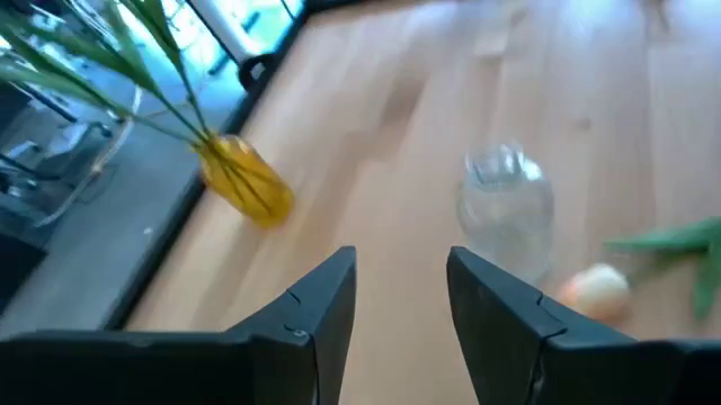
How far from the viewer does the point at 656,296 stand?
10.57 inches

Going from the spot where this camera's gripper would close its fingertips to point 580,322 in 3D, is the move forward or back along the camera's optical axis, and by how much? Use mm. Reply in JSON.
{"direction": "back", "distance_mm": 43}

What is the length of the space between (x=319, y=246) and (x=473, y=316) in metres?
0.341

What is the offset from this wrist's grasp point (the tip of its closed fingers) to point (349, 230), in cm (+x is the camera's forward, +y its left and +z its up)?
(30.3, 2.5, -0.7)

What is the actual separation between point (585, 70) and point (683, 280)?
10.10 inches

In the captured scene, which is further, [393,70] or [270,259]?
[393,70]

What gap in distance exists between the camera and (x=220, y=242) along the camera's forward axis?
0.480 meters

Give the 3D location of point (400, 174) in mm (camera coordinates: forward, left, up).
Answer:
(430, -44, 38)

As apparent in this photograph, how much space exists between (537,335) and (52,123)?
4.461 m

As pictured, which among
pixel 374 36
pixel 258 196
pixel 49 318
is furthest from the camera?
pixel 49 318

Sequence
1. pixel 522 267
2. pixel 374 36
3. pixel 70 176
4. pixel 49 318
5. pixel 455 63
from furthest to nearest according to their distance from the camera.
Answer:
pixel 70 176, pixel 49 318, pixel 374 36, pixel 455 63, pixel 522 267

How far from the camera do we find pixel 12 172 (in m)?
2.831

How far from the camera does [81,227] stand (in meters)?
2.349

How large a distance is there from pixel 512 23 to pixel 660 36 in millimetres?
176

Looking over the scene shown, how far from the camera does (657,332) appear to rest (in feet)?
0.844

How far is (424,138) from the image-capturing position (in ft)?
1.475

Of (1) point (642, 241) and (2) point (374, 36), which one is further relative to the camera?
(2) point (374, 36)

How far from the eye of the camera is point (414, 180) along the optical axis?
0.418 metres

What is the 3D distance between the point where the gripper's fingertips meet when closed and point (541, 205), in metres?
0.155

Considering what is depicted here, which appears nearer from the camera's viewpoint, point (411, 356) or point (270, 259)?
point (411, 356)

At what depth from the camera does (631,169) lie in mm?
329

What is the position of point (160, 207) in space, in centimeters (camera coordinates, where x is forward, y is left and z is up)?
(213.0, 119.1, -0.3)

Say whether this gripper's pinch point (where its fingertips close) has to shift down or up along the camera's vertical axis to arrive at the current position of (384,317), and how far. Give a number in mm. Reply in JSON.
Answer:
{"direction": "down", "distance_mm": 84}

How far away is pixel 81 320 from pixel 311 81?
1989mm

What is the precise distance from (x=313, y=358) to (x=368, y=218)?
34.7 cm

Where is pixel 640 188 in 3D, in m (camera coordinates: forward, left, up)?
(0.317, -0.243, 0.016)

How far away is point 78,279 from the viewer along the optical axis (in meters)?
2.048
